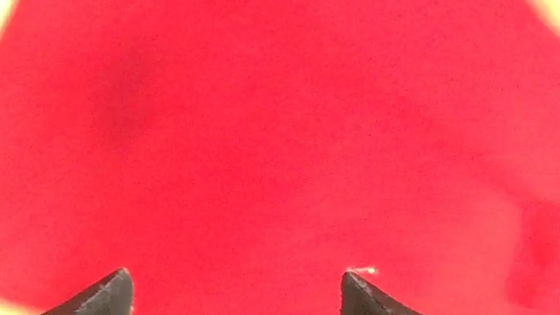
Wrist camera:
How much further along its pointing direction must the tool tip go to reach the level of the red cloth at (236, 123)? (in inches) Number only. 5.3
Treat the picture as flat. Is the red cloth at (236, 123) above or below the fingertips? above
